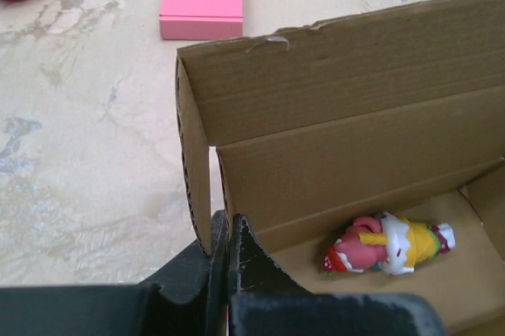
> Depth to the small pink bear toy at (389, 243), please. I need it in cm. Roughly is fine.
20 centimetres.
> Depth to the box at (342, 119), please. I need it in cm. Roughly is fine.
13 centimetres.
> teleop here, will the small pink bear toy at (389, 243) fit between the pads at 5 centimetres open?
Yes.
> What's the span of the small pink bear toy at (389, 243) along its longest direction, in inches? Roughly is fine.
3 inches.
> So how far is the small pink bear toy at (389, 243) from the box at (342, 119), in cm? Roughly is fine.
11 centimetres.
